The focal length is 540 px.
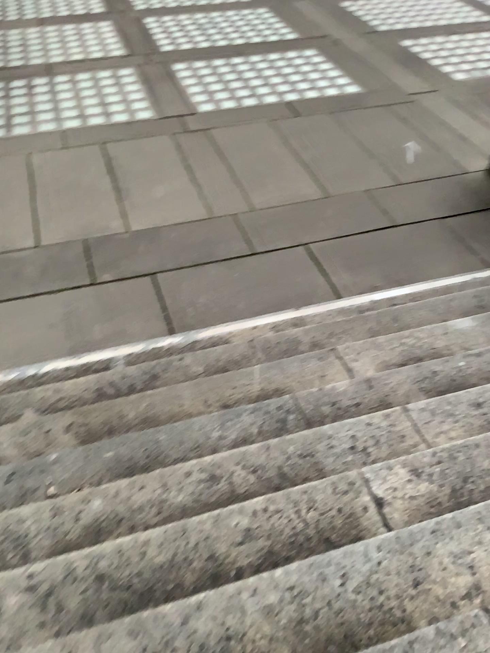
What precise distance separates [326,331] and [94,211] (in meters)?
2.58

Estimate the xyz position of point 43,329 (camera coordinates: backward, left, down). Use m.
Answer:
(-3.82, 1.42, 0.07)

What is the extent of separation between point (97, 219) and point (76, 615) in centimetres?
368

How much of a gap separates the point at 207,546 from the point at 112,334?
221cm

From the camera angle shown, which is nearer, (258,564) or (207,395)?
(258,564)

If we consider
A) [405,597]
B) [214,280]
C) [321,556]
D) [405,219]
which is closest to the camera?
[405,597]

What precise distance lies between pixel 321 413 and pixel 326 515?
745 millimetres

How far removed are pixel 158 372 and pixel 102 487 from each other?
1098 millimetres

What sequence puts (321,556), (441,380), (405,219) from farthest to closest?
(405,219)
(441,380)
(321,556)

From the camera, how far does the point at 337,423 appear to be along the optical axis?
8.13ft

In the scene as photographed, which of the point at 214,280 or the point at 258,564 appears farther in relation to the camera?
the point at 214,280

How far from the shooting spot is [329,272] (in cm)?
433

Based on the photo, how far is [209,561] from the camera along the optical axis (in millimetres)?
1812

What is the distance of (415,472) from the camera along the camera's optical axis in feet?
6.84

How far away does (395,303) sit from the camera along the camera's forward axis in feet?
12.5

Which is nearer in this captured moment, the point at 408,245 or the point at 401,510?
the point at 401,510

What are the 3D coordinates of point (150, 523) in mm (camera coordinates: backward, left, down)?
(-2041, 353, 769)

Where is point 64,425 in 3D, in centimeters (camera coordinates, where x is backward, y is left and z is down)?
(-275, 92, 54)

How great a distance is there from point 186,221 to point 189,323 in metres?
1.37

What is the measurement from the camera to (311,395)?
9.10 ft

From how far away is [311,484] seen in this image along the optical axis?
2.05m

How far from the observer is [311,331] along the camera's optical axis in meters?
3.48

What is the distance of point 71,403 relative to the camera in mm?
2961
